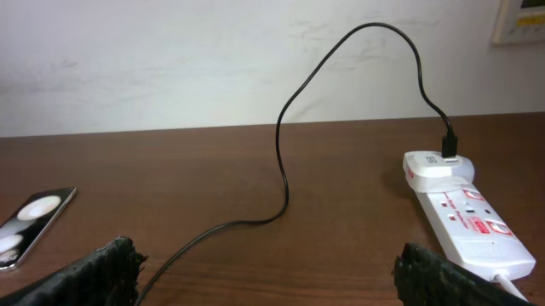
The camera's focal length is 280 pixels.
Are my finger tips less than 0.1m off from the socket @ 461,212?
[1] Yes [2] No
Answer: [2] No
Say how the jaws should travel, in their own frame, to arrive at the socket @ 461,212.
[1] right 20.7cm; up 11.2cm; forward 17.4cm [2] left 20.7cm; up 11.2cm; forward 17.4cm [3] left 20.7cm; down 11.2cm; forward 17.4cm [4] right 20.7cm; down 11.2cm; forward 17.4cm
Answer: [4] right 20.7cm; down 11.2cm; forward 17.4cm
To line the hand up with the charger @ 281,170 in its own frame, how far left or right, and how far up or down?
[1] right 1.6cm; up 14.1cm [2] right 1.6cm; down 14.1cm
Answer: [2] right 1.6cm; down 14.1cm
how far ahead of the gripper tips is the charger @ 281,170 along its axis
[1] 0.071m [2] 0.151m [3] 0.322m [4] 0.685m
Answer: [3] 0.322m
